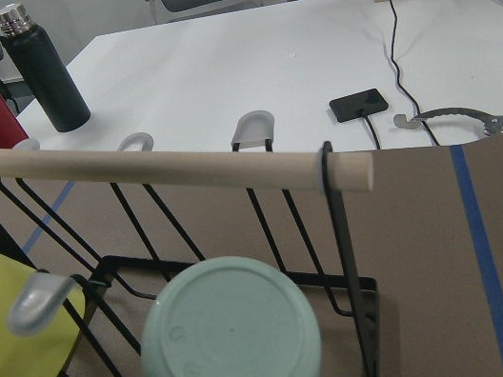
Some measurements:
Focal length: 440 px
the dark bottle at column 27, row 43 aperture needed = 68 mm
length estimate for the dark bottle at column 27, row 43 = 232 mm
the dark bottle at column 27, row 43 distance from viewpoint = 720 mm
